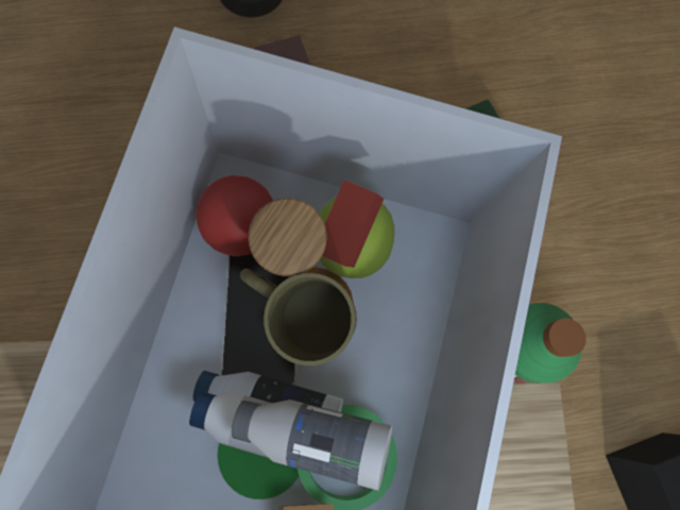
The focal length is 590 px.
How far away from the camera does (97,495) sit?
55.5 centimetres

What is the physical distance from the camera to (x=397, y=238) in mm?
642

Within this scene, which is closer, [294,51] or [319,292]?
[319,292]

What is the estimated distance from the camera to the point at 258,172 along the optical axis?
2.128 ft

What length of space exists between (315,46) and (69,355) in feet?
1.491

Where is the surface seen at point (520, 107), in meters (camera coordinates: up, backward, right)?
(0.172, -0.693, 0.210)

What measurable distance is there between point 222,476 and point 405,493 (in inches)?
7.06

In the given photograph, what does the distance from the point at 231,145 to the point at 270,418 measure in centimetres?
30.2

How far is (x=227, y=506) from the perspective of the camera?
0.571 meters

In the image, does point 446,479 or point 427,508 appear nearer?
point 446,479

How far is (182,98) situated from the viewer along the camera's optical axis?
0.481m

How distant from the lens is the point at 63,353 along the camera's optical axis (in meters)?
0.389

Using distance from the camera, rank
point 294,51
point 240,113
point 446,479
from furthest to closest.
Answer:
point 294,51 → point 240,113 → point 446,479

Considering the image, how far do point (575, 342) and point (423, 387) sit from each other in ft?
0.603

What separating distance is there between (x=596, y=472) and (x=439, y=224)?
0.301 metres

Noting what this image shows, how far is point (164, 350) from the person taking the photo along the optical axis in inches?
23.62

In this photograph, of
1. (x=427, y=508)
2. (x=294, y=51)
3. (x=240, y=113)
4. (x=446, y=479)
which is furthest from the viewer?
(x=294, y=51)

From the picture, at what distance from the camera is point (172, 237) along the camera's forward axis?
1.851 ft

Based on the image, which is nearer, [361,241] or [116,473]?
[361,241]

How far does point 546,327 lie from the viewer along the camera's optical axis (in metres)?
0.481

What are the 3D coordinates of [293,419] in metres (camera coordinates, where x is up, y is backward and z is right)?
(-0.121, -0.438, -0.034)

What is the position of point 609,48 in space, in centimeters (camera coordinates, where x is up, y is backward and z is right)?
(25.0, -71.9, 32.6)

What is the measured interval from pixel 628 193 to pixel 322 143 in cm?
36.9
